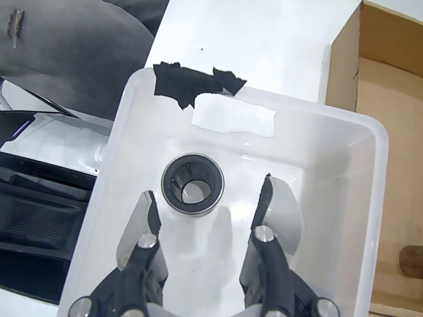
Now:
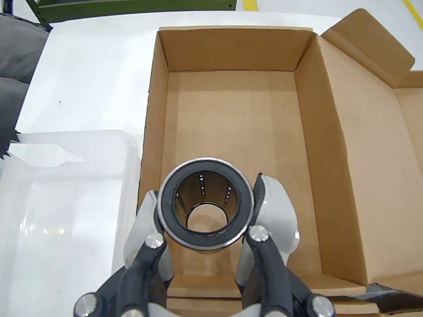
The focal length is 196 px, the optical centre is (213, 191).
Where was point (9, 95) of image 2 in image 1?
[117, 25]
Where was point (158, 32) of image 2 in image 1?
[360, 4]
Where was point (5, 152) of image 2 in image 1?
[194, 102]
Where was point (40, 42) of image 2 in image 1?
out of view
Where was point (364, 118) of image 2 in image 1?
out of view
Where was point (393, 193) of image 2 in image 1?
out of view
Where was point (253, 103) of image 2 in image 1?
[416, 113]
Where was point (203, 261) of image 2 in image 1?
hidden
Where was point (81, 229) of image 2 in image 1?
[225, 207]
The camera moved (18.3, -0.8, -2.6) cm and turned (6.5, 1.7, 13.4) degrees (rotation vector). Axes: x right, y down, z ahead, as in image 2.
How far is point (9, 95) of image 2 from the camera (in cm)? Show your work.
Same point in image 1: (117, 25)
Lens distortion: too large to triangulate
Depth ≈ 36.5 cm
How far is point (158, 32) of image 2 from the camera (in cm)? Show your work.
Same point in image 1: (360, 4)
Lens distortion: too large to triangulate
Depth ≈ 24.9 cm
